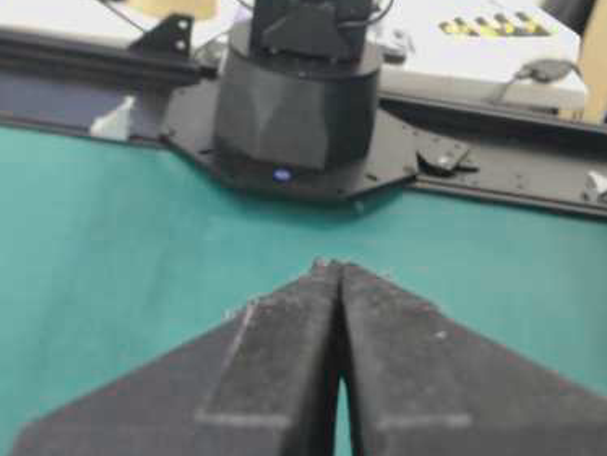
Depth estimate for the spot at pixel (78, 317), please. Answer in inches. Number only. 24.6
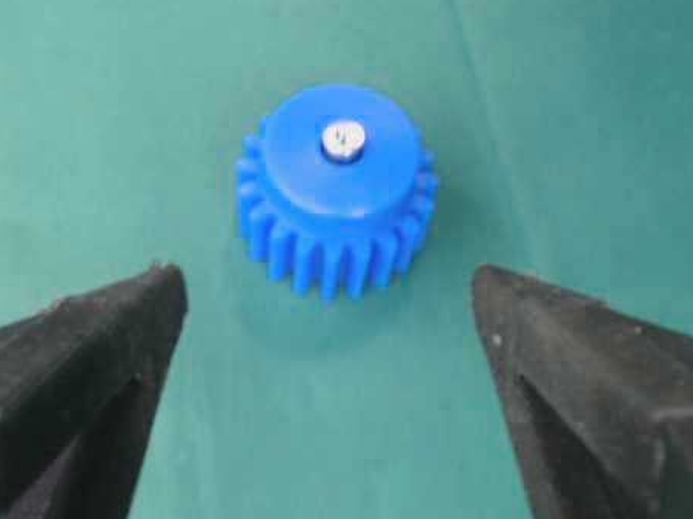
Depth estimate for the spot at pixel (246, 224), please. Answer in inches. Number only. 12.8
